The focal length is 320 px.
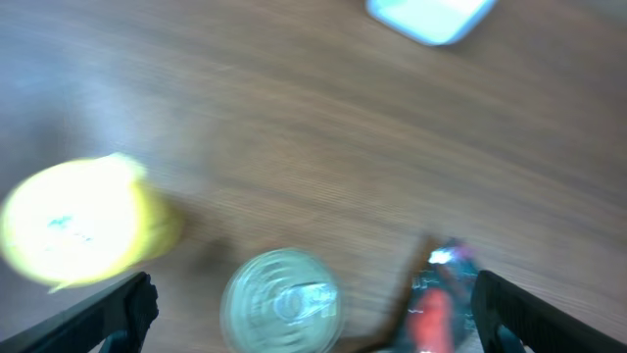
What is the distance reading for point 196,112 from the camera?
25.1 cm

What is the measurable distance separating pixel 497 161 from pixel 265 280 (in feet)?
0.837

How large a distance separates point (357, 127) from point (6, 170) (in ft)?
0.848

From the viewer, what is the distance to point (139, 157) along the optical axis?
23.4 cm

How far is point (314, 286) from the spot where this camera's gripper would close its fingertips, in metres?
0.129

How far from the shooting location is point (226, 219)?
0.791 feet

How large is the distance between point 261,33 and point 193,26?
56mm

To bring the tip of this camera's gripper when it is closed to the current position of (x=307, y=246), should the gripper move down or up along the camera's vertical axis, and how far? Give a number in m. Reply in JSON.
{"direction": "down", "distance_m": 0.021}

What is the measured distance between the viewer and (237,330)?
20.0 centimetres

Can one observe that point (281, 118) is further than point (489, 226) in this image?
No

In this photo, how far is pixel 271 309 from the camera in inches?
8.15

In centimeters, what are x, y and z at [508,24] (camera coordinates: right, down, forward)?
(22.3, -17.5, 35.9)

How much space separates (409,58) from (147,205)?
0.271m

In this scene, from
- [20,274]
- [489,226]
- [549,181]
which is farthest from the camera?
[549,181]

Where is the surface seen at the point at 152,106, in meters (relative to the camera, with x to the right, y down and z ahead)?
(-0.125, -0.055, 0.243)

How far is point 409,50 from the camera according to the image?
0.316 metres

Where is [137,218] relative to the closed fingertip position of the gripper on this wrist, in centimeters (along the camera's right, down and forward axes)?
(-8.0, -1.5, 5.0)

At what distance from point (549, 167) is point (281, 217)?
11.40 inches

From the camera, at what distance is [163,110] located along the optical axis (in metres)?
0.245

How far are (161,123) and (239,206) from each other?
0.088 m

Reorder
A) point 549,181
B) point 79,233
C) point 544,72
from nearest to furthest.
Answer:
point 79,233 → point 549,181 → point 544,72

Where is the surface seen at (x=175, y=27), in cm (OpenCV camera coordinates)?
(-11.4, -12.3, 26.0)

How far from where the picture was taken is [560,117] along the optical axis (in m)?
0.352

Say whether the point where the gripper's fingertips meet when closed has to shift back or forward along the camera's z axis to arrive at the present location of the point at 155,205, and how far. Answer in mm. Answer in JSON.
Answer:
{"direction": "forward", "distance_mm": 68}

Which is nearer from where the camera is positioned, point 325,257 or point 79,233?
point 79,233

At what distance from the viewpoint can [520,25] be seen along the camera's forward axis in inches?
14.34

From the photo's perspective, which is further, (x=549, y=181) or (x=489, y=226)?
(x=549, y=181)
